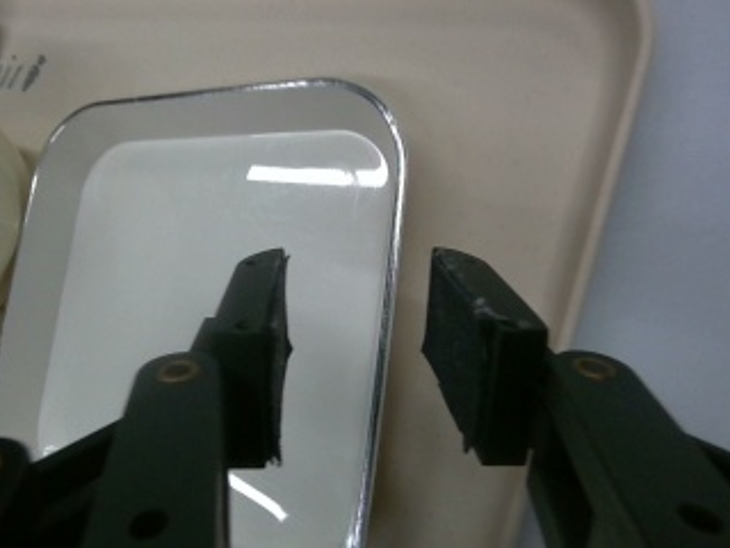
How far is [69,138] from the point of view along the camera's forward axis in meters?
0.198

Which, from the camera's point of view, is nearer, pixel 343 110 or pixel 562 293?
pixel 562 293

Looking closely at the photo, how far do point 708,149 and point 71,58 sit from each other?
24.6 cm

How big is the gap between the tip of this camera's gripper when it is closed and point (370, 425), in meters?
0.041

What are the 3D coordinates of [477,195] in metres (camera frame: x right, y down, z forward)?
(0.031, -0.022, 0.142)

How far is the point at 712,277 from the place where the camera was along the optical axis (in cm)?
12.0

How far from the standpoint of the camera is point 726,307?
0.388 feet

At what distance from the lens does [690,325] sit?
0.120 metres

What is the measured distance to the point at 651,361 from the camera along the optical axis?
0.399 ft

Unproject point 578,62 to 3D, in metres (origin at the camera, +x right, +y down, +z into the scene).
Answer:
(0.057, -0.057, 0.138)

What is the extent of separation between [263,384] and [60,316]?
0.160 m

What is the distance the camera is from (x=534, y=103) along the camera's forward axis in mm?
140

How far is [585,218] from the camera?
0.128 metres

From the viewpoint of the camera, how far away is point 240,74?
0.590ft

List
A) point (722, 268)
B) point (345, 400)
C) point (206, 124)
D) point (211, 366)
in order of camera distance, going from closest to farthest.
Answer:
1. point (211, 366)
2. point (722, 268)
3. point (345, 400)
4. point (206, 124)

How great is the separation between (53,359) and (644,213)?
0.210 meters

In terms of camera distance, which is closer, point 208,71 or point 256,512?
point 256,512

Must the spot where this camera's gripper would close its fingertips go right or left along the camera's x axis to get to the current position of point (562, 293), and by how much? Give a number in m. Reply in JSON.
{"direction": "right", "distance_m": 0.049}

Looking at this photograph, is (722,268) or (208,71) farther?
(208,71)

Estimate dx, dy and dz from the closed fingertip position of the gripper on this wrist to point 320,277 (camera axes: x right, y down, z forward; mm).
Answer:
(-15, -5, 42)

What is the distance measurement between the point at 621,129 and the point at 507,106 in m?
0.032

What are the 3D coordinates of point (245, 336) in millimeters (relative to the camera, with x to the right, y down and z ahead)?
(-18, 9, 74)

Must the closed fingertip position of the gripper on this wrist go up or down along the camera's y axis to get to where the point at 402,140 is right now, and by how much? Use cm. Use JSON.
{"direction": "up", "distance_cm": 4.4}

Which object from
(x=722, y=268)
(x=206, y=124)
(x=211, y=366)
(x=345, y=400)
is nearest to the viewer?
(x=211, y=366)

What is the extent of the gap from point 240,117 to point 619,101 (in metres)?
0.119

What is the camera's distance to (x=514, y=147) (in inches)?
5.52

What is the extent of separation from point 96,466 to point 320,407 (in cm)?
8.7
